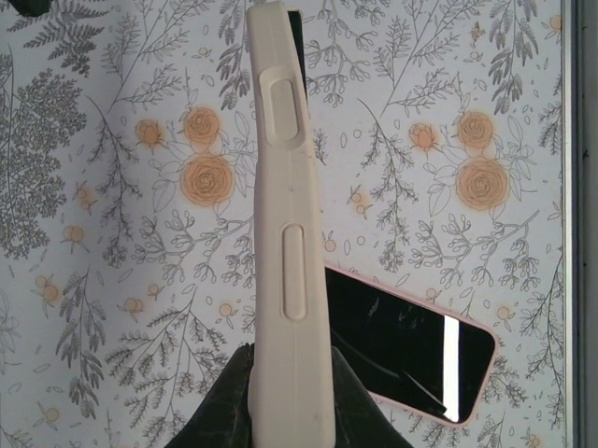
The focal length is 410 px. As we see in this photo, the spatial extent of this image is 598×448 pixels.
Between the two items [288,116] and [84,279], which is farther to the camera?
[84,279]

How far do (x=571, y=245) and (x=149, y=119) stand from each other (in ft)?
1.072

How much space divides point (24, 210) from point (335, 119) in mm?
241

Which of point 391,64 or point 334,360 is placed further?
point 391,64

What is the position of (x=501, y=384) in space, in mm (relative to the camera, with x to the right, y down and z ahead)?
(147, 117, 300)

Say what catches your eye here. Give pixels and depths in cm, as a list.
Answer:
- cream phone case (289,187): 7.9 cm

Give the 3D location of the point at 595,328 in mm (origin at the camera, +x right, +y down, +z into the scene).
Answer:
(216, 76, 303)

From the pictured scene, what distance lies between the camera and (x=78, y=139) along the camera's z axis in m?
0.292

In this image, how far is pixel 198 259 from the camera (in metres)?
0.293

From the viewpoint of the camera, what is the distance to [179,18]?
0.977ft

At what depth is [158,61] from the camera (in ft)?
0.972

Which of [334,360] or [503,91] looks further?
[503,91]

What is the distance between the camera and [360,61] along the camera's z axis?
303 millimetres

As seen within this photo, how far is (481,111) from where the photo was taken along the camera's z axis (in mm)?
306

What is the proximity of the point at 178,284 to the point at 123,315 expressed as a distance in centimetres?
4.7

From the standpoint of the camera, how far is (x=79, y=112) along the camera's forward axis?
29.2 cm

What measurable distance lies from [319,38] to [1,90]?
24.2 cm

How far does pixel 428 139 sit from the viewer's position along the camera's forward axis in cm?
30.3
